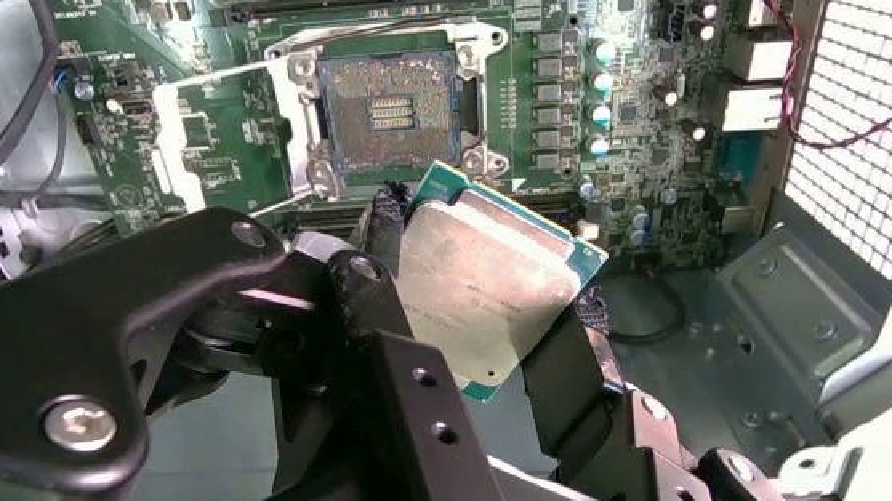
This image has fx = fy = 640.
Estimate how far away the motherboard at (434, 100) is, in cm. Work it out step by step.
Physical span ≈ 29.8 cm
Endpoints: (74, 100), (777, 100)
Span in the image = 777 − 74 = 703 px
Distance from the camera = focal length × physical span ÷ span in the image = 640 × 29.8 ÷ 703 = 27.1 cm
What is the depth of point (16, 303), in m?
0.07
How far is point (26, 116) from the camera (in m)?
0.24
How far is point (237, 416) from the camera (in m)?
0.26
